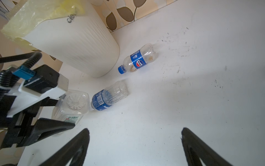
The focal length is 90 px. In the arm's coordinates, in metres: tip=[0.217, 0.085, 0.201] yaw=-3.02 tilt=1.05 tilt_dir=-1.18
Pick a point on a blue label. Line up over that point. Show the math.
Blue label: pixel (101, 100)
Going straight down, the gripper lands at: (165, 135)
Error right in the image ≈ -0.189 m
Error up in the image ≈ 0.101 m
Image right, in the arm's axes = (cos(yaw), sin(yaw)) = (cos(-3.02), sin(-3.02)) = (-0.993, -0.121)
Image up, in the arm's axes = (-sin(yaw), cos(yaw)) = (0.121, -0.993)
Move = error right * image right + error up * image up = -0.189 * (-0.993, -0.121) + 0.101 * (0.121, -0.993) = (0.200, -0.077) m
Goal = tip + move = (0.217, 0.085) + (0.200, -0.077) = (0.417, 0.008) m
Distance to move = sqrt(0.200^2 + (-0.077)^2) = 0.214 m
Lined up already (within 0.02 m)? 0.214 >= 0.02, so no
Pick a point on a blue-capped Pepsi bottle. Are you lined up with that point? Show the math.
Blue-capped Pepsi bottle: pixel (138, 59)
Going straight down, the gripper lands at: (165, 135)
Error right in the image ≈ -0.047 m
Error up in the image ≈ 0.222 m
Image right, in the arm's axes = (cos(yaw), sin(yaw)) = (cos(-3.02), sin(-3.02)) = (-0.993, -0.121)
Image up, in the arm's axes = (-sin(yaw), cos(yaw)) = (0.121, -0.993)
Move = error right * image right + error up * image up = -0.047 * (-0.993, -0.121) + 0.222 * (0.121, -0.993) = (0.074, -0.215) m
Goal = tip + move = (0.217, 0.085) + (0.074, -0.215) = (0.291, -0.130) m
Distance to move = sqrt(0.074^2 + (-0.215)^2) = 0.227 m
Lined up (within 0.02 m)? 0.227 >= 0.02, so no
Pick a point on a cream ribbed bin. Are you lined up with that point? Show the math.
Cream ribbed bin: pixel (80, 47)
Going straight down, the gripper lands at: (165, 135)
Error right in the image ≈ -0.218 m
Error up in the image ≈ 0.249 m
Image right, in the arm's axes = (cos(yaw), sin(yaw)) = (cos(-3.02), sin(-3.02)) = (-0.993, -0.121)
Image up, in the arm's axes = (-sin(yaw), cos(yaw)) = (0.121, -0.993)
Move = error right * image right + error up * image up = -0.218 * (-0.993, -0.121) + 0.249 * (0.121, -0.993) = (0.247, -0.221) m
Goal = tip + move = (0.217, 0.085) + (0.247, -0.221) = (0.464, -0.136) m
Distance to move = sqrt(0.247^2 + (-0.221)^2) = 0.331 m
Lined up (within 0.02 m)? 0.331 >= 0.02, so no
